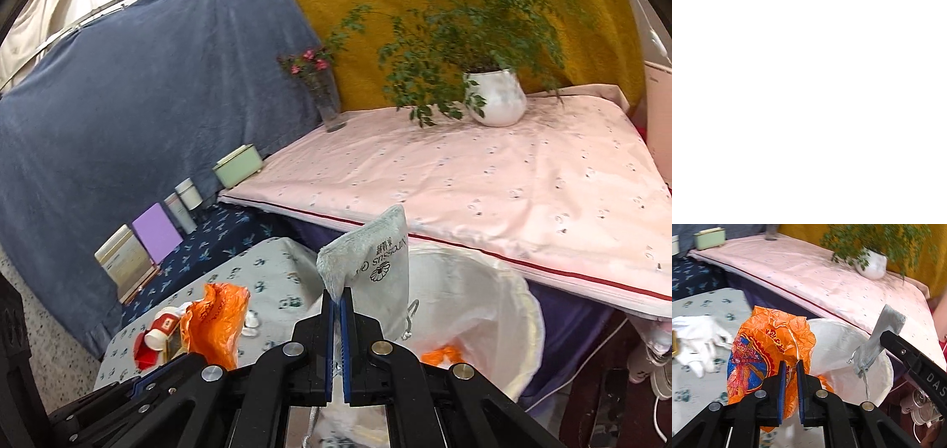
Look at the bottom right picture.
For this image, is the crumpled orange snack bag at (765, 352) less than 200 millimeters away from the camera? yes
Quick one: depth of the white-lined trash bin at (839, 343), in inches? 16.7
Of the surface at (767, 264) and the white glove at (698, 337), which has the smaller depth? white glove at (698, 337)
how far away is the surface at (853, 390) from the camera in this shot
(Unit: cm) 41.0
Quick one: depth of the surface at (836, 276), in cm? 57.3
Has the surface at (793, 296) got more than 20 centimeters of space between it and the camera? yes
